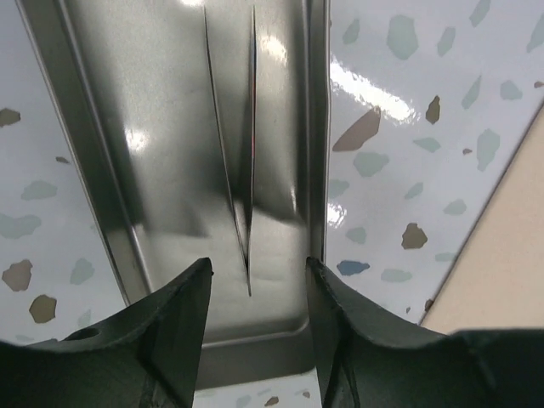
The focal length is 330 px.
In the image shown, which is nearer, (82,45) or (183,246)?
(82,45)

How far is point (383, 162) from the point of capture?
160mm

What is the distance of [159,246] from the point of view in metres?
0.16

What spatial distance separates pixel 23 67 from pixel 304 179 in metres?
0.12

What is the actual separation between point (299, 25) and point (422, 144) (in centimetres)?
8.0

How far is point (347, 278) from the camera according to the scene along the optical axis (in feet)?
0.63

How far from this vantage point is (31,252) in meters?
0.15

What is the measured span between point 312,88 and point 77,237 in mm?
127

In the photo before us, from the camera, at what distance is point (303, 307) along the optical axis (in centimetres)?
19.7

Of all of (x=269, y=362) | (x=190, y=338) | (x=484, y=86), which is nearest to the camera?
(x=190, y=338)

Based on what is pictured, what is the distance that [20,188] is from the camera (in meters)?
0.14

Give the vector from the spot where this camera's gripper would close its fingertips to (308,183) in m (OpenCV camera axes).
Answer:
(0.023, -0.036, 0.011)

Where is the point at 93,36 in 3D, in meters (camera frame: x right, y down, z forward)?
(-0.066, -0.061, 0.118)

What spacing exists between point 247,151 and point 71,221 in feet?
0.28

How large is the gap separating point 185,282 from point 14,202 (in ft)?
0.30

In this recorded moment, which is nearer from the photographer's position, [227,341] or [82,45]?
[82,45]

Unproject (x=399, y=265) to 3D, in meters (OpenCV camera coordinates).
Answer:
(0.071, 0.034, 0.194)

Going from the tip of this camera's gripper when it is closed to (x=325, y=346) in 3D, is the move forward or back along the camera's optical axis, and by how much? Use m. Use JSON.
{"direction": "back", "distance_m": 0.050}

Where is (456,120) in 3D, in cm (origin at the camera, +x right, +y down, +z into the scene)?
(8.5, -4.1, 15.5)

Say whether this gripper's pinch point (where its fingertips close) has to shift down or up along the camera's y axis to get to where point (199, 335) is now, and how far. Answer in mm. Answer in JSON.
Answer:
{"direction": "down", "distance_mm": 22}

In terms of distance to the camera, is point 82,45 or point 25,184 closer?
point 82,45

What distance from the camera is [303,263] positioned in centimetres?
18.2

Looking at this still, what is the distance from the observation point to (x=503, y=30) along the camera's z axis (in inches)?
5.47

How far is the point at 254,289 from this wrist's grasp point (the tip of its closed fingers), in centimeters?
4.3

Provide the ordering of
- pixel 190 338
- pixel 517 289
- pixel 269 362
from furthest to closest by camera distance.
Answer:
pixel 517 289 > pixel 269 362 > pixel 190 338

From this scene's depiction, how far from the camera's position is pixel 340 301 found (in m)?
0.09
